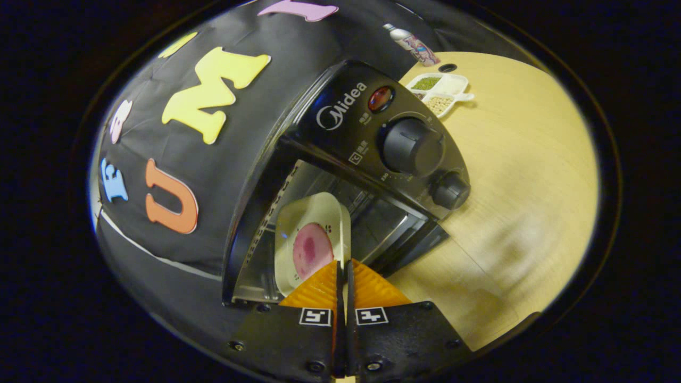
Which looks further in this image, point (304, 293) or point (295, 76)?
point (295, 76)

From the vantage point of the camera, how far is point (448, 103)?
0.204 m

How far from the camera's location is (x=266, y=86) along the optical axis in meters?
0.350

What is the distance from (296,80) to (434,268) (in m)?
0.556

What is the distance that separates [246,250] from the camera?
4.60 inches

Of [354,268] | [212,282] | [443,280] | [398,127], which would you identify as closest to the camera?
[398,127]

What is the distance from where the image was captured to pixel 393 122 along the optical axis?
0.085 metres

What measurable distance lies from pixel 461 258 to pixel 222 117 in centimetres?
61.9

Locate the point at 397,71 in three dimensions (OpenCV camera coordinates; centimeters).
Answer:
(18.5, -46.7, 40.4)

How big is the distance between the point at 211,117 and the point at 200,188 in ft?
0.846

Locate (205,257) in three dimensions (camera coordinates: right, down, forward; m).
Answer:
(-0.532, 0.277, 0.464)

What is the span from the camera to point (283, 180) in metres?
0.093

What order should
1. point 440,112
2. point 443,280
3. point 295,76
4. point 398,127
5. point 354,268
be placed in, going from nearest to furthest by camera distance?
point 398,127
point 354,268
point 443,280
point 440,112
point 295,76

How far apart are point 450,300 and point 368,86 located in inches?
8.92

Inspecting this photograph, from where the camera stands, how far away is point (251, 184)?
91 millimetres

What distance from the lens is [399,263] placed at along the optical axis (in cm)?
18.5

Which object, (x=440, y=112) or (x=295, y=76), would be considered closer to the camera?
(x=440, y=112)

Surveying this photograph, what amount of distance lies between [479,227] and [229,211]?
62.3 centimetres

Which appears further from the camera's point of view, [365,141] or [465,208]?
[465,208]

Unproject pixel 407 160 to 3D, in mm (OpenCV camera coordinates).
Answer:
(35, -21, 86)

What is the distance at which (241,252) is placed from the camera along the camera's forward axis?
117 millimetres

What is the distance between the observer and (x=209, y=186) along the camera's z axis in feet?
1.405
